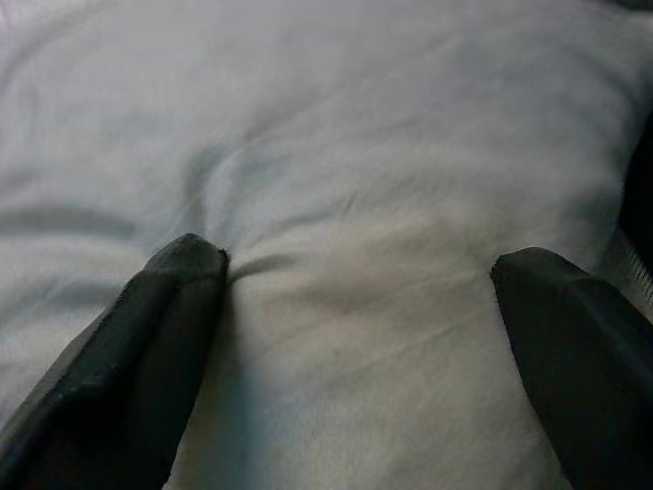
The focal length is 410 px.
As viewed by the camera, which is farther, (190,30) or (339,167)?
(190,30)

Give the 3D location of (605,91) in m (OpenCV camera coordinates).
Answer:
(0.132, -0.071, 0.197)

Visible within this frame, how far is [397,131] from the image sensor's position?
11.8 cm

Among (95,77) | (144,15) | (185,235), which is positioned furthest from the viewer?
(144,15)

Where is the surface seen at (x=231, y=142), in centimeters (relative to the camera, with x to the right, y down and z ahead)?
(-2.5, -2.7, 11.1)

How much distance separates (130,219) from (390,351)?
69mm

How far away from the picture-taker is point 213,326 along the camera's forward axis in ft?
0.31

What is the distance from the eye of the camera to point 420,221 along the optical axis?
0.328ft

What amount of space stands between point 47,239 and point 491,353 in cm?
10.4

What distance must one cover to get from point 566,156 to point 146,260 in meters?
0.13

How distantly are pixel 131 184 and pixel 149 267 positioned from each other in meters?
0.03

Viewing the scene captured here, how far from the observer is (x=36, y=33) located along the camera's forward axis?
153mm

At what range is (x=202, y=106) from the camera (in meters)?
0.12

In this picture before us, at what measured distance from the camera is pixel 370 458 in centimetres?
7.6

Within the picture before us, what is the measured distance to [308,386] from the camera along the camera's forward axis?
0.08 metres

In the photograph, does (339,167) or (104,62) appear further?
(104,62)

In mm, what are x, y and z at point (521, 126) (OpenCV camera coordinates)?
(64, -38, 135)

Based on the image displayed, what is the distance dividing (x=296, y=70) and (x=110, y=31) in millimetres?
73

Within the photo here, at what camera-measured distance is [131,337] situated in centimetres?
6.2

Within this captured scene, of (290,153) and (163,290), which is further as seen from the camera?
(290,153)

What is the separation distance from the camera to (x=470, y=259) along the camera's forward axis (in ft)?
0.33

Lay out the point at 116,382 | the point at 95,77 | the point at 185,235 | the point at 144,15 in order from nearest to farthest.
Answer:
the point at 116,382 < the point at 185,235 < the point at 95,77 < the point at 144,15

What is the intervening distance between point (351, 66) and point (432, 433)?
0.11 metres
